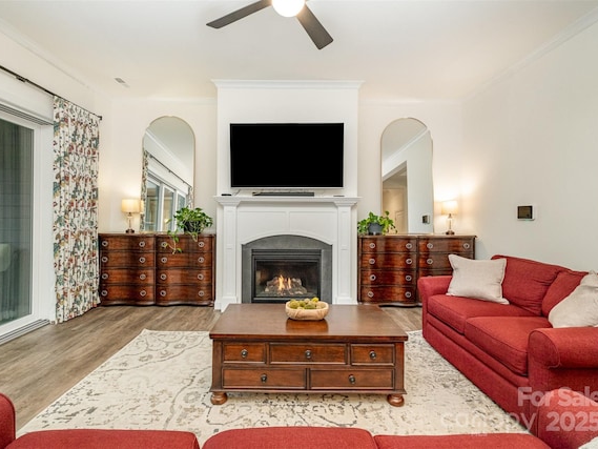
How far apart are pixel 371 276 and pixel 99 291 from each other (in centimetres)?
356

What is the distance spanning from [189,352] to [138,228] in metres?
2.60

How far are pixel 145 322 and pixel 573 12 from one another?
4.98m

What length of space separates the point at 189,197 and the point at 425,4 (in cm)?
361

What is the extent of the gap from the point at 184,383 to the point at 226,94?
3388 millimetres

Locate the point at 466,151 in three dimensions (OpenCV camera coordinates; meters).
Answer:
(2.36, -1.03, 4.81)

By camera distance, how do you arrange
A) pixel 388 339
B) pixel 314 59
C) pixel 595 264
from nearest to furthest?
pixel 388 339 → pixel 595 264 → pixel 314 59

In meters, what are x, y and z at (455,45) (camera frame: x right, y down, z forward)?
(1.56, -1.78, 3.39)

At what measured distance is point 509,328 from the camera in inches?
85.8

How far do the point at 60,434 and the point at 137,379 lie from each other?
4.57 feet

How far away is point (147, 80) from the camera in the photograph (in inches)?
164

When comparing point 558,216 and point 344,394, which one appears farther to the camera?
point 558,216

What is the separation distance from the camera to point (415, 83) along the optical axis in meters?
4.30

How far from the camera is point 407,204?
4932 millimetres

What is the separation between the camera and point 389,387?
206 cm

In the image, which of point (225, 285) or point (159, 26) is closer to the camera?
point (159, 26)

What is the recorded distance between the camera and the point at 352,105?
4.32 metres

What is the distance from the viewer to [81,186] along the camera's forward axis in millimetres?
3941

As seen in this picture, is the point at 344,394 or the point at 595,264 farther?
the point at 595,264

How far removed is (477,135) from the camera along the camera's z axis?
453 cm

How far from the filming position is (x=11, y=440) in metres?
1.09

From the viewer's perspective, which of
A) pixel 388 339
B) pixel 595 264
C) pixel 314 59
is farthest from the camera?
pixel 314 59

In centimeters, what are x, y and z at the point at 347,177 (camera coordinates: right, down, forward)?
(62, -61, 436)
